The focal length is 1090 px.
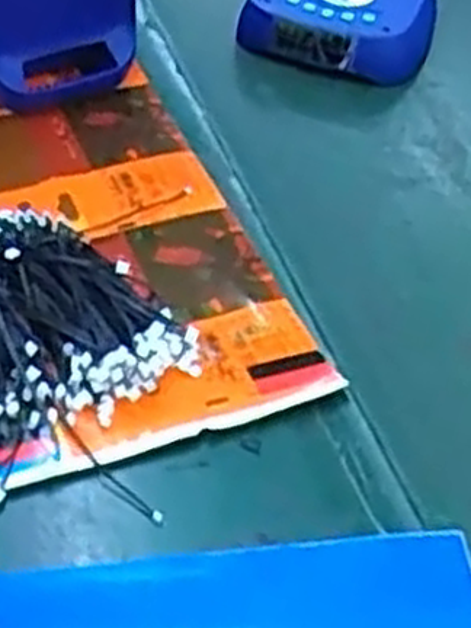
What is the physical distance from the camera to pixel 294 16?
90.9 cm

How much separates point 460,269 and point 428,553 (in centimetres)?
24.5

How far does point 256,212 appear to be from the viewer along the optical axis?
78.0 centimetres

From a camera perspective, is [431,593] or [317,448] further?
[317,448]

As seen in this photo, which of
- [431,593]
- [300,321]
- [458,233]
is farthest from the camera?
[458,233]

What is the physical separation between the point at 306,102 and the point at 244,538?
1.412ft

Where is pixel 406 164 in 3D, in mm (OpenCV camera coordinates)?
(128, -113, 830)

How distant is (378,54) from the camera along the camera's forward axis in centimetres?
89.7

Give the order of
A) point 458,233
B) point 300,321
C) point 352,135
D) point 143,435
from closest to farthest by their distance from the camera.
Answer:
point 143,435 < point 300,321 < point 458,233 < point 352,135

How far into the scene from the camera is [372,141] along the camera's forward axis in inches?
33.82

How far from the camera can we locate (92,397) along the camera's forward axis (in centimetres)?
64.5

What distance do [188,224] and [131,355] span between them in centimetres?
15.3

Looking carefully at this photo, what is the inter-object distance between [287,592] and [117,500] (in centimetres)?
10.8

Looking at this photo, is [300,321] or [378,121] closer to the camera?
[300,321]

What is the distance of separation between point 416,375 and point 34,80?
0.403 metres

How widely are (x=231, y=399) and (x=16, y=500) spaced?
5.46 inches

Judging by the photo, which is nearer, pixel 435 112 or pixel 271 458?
pixel 271 458

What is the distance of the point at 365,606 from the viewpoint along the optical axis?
0.560 meters

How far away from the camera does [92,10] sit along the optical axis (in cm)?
82.5

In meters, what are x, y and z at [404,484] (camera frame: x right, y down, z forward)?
(0.094, 0.095, 0.633)

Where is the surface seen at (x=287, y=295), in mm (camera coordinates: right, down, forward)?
(34, -12, 727)

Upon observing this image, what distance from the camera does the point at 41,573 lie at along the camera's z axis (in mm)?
571

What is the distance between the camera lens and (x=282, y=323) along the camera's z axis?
0.699m
